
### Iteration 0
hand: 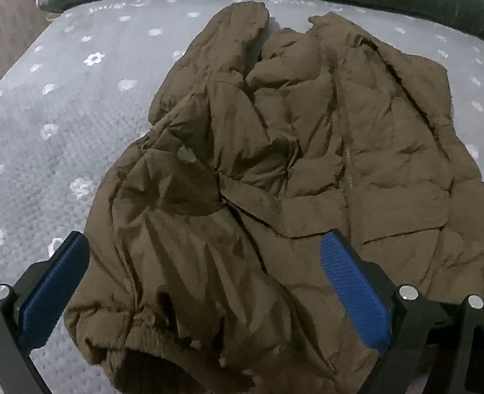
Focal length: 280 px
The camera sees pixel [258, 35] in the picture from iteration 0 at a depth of forty-two centimetres.

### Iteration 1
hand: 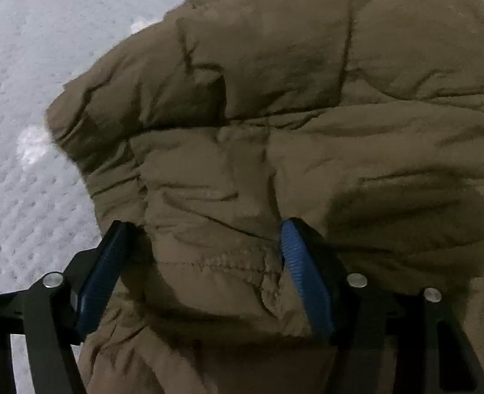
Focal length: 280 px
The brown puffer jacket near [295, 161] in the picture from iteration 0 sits thirty-four centimetres from the camera.
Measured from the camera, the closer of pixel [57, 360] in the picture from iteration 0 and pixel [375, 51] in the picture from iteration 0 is pixel [57, 360] in the picture from iteration 0.

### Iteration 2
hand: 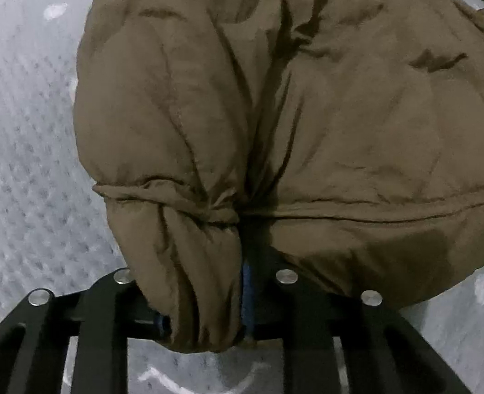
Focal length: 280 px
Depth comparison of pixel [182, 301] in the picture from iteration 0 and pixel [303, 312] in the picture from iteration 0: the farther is pixel [303, 312] in the picture from iteration 0.
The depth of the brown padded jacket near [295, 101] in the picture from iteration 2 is twelve centimetres.
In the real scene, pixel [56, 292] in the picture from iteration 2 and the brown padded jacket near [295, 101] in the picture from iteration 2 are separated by nineteen centimetres, point to point.
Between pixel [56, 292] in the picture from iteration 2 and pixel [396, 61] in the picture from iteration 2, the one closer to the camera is pixel [396, 61] in the picture from iteration 2.
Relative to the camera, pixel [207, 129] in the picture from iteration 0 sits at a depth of thirty centimetres.
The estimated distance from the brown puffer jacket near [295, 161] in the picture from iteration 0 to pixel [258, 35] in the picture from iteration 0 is twenty-four centimetres.
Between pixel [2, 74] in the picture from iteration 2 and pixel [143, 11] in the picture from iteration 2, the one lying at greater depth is pixel [2, 74] in the picture from iteration 2.
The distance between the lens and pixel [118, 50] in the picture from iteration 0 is fifty-three centimetres.
